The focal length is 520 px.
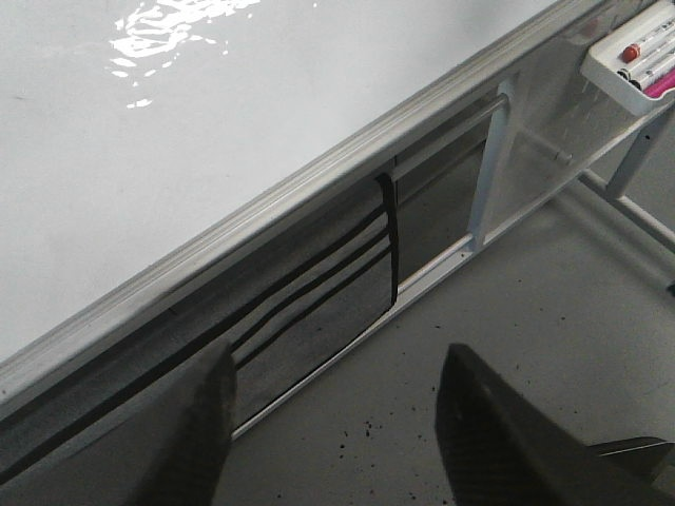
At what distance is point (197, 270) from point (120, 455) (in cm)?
23.3

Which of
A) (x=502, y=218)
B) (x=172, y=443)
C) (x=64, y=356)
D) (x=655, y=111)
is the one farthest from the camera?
(x=502, y=218)

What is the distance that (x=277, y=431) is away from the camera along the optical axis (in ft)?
3.433

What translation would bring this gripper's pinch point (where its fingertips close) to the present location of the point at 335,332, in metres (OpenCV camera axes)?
(-0.002, 0.083, 0.481)

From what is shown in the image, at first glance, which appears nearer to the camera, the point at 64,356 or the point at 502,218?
the point at 64,356

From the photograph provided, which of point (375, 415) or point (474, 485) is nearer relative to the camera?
point (474, 485)

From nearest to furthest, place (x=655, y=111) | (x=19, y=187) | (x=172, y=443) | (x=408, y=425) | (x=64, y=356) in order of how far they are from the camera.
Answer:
(x=172, y=443)
(x=19, y=187)
(x=64, y=356)
(x=655, y=111)
(x=408, y=425)

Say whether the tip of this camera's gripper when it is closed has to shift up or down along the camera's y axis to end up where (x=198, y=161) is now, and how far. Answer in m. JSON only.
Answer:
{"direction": "up", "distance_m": 0.071}

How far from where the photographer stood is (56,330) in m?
0.275

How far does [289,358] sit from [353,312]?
0.087 m

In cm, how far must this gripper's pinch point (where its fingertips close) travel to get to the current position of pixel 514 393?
4.1

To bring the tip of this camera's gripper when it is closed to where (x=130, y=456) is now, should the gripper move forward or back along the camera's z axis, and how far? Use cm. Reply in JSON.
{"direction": "back", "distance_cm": 4.7}

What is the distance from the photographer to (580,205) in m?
1.236

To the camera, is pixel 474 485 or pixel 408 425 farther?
pixel 408 425

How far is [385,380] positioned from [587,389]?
395 mm

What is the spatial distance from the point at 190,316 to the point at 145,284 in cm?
10.5

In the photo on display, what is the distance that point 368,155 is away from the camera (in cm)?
32.1

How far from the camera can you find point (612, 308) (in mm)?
1107

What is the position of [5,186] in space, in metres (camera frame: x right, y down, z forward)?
(-0.157, -0.022, 0.248)

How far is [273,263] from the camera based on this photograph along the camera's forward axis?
1.343 feet

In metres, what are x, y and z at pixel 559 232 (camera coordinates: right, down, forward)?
(0.510, 0.001, 1.207)

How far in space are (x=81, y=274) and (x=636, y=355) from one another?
1091 millimetres

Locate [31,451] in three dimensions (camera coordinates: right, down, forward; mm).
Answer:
(-221, 159, 378)

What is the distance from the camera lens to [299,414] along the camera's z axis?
105.9 centimetres

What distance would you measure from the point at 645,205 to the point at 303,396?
2.932ft

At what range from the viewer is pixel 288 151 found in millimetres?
303

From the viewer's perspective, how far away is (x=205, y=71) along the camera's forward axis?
272 mm
